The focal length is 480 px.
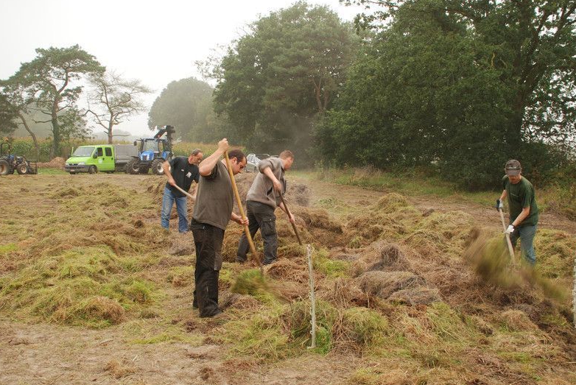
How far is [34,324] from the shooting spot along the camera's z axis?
447 cm

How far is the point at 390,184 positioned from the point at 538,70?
730 centimetres

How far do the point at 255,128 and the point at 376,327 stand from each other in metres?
34.8

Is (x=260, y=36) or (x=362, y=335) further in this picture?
(x=260, y=36)

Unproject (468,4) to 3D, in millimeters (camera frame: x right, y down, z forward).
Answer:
(6140, -6432, 16647)

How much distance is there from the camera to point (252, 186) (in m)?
6.77

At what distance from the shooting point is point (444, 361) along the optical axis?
366 centimetres

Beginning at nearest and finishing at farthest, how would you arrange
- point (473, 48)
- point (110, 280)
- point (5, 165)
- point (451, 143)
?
point (110, 280)
point (473, 48)
point (451, 143)
point (5, 165)

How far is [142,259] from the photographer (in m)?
6.91

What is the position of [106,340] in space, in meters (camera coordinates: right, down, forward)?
(-1.55, 1.27, 4.12)

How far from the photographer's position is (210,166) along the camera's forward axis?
4547 mm

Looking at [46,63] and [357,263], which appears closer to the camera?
[357,263]

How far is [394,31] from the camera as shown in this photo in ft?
59.9

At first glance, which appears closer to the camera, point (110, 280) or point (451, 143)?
point (110, 280)

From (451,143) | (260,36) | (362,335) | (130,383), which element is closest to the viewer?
(130,383)

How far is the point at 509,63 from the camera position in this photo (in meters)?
15.3

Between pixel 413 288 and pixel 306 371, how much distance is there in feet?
6.19

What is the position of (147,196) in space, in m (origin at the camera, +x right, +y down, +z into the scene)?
(-4.39, 0.12, 15.08)

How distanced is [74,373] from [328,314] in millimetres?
2076

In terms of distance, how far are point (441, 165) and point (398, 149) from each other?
184 inches

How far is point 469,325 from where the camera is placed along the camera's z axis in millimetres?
4555

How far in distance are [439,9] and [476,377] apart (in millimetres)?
15916

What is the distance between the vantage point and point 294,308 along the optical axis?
4312 millimetres
